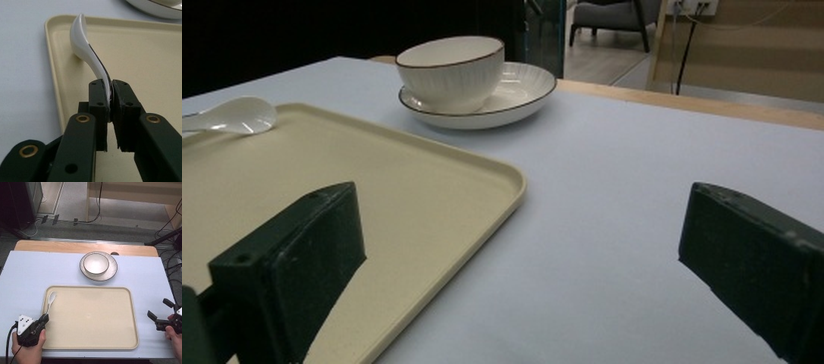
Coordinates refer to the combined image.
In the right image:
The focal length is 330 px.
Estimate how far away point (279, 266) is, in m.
0.057
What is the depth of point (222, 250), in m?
0.224
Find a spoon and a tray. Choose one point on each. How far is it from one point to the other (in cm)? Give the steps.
Spoon: pixel (233, 114), depth ≈ 37.0 cm
Tray: pixel (432, 162), depth ≈ 29.9 cm
Offset in the image plane ≈ 24.7 cm
Depth offset = 37.0 - 29.9 = 7.1 cm
Distance = √(offset in the image plane² + depth offset²) = √(24.7² + 7.1²) = 25.7 cm
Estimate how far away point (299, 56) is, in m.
0.969
